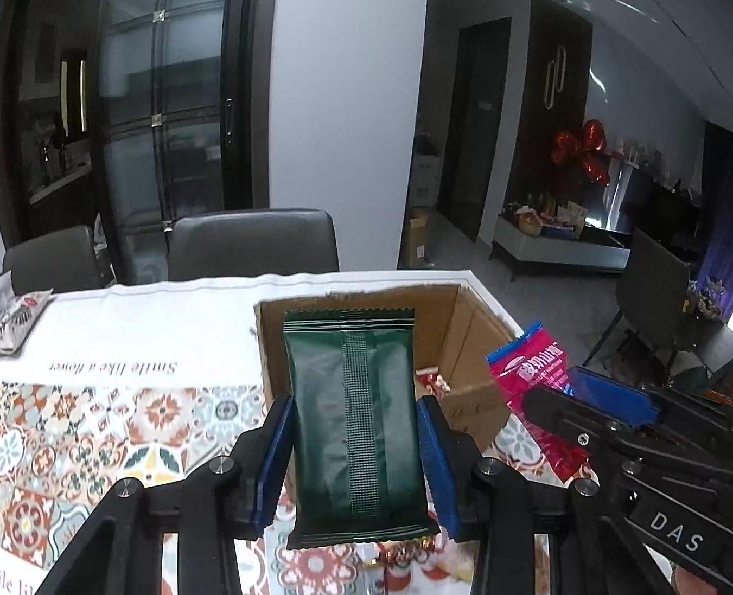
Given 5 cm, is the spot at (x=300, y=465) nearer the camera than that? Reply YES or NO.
NO.

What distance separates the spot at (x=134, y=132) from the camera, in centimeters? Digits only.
105

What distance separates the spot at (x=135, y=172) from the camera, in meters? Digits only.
1.16

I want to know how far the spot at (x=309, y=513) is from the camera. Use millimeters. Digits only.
95

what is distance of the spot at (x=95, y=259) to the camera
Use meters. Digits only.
0.63

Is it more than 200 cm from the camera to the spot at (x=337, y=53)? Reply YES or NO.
NO.

